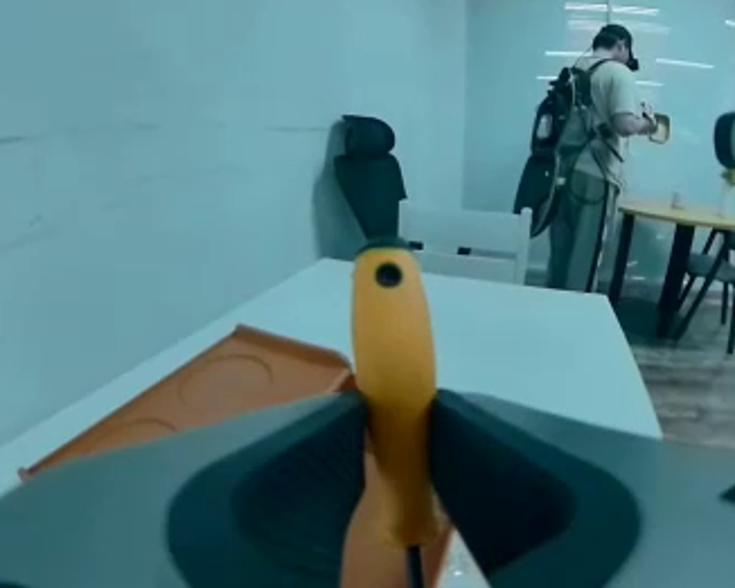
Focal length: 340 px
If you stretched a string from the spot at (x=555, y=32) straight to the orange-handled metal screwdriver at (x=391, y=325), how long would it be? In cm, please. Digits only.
279.8
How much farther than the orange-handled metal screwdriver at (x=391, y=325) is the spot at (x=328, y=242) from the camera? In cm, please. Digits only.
117.6
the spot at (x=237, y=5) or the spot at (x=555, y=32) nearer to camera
spot at (x=237, y=5)
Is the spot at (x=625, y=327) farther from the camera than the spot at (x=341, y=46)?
yes
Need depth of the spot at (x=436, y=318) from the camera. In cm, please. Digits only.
52.6
